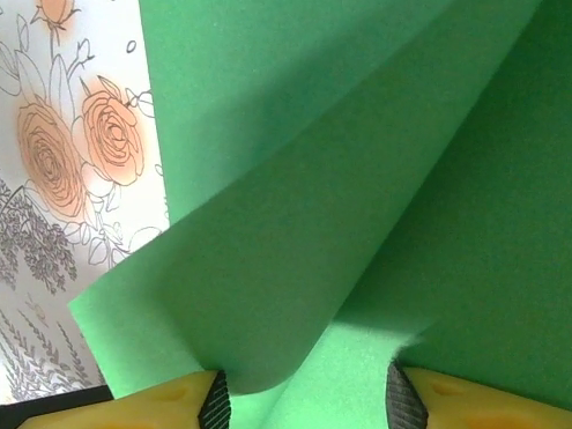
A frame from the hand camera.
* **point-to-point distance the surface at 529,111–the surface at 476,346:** 0.041 m.
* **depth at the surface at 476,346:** 0.078 m.
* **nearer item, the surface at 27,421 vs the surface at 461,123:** The surface at 461,123.
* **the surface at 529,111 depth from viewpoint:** 0.060 m.
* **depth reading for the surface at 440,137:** 0.068 m.
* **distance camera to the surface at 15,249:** 0.200 m.
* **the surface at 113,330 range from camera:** 0.085 m.
